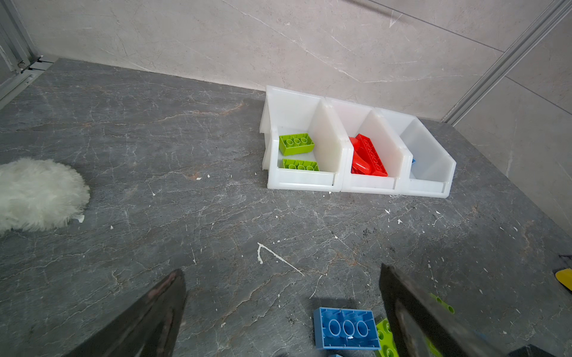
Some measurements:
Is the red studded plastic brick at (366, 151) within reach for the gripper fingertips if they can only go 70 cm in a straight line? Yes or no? Yes.
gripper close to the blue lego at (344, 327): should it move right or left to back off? left
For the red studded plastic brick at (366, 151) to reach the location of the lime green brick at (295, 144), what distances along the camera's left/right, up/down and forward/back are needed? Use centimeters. 13.7 left, 1.2 up, 0.9 back
